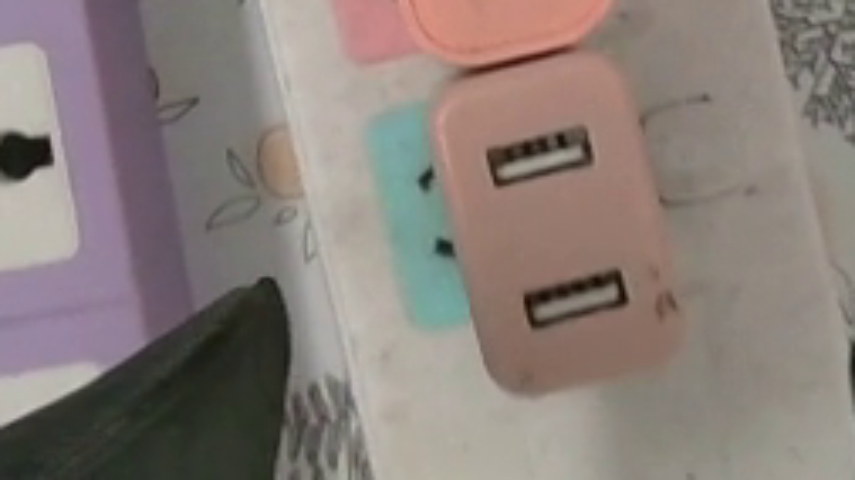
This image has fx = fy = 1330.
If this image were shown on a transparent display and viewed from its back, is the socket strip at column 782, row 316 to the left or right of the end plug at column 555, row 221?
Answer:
Left.
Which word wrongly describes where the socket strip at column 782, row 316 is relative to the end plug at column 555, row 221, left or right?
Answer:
Left.
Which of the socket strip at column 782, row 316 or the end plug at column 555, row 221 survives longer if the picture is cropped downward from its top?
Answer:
The socket strip.
